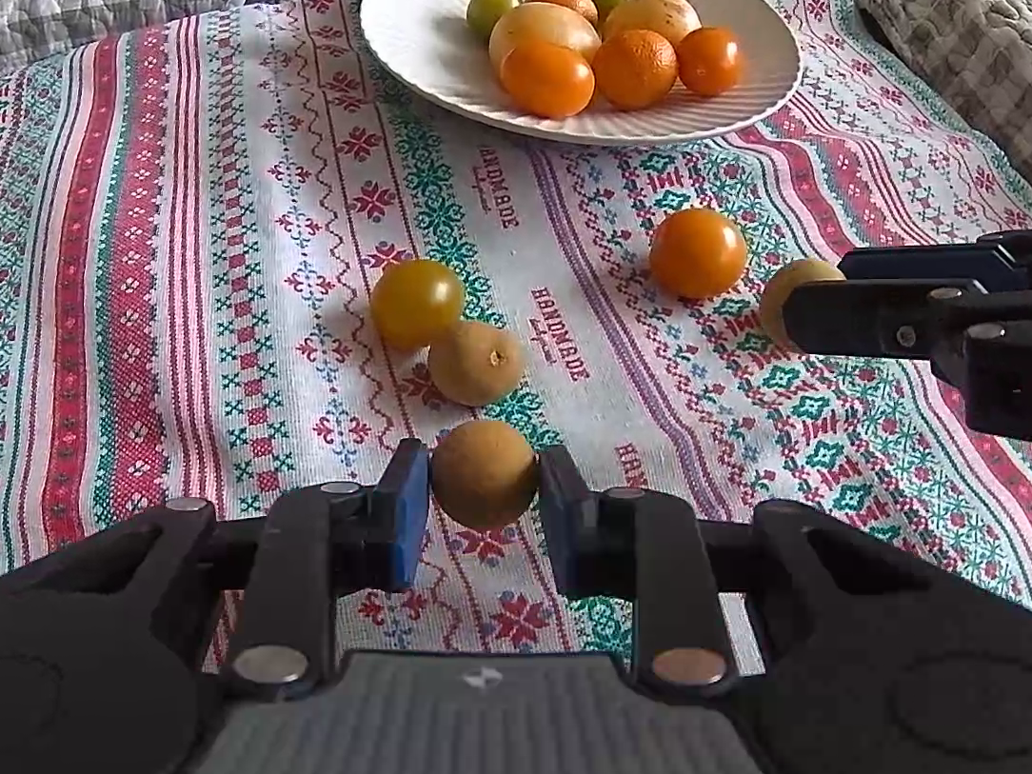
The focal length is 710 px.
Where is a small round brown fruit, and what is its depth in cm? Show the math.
Location: (484, 475)
Edges: (483, 420), (483, 529)
Span in the image = 529 - 420 = 109 px
True span ~ 2.4 cm
Depth = focal length * true span / span in the image = 710 * 2.4 / 109 = 15.6 cm
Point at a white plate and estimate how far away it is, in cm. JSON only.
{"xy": [415, 2], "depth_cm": 33.8}
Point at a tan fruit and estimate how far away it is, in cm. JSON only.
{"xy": [658, 10], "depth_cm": 30.8}
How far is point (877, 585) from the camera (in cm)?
7.3
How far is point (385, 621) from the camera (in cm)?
17.3
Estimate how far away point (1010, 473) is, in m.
0.204
